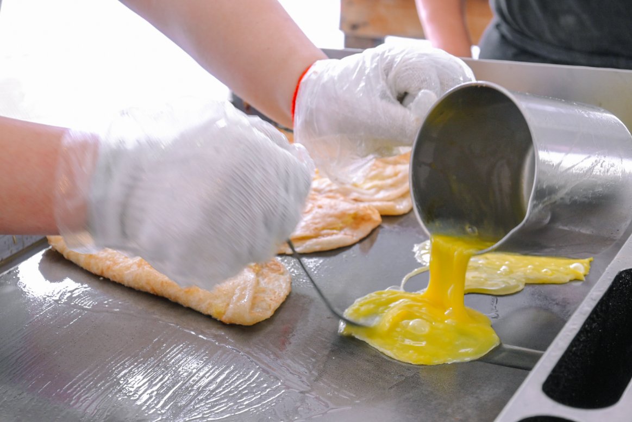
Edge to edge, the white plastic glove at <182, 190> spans ten centimetres.
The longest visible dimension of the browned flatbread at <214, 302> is nineteen centimetres.
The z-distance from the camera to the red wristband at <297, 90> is seventy-five centimetres.
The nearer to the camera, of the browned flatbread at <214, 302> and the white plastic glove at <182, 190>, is the white plastic glove.
